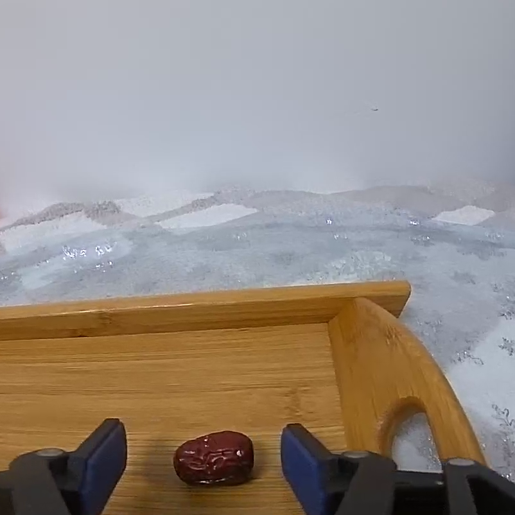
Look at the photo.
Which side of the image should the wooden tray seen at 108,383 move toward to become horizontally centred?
Right.
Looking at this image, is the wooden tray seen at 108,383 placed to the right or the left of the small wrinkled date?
Left.
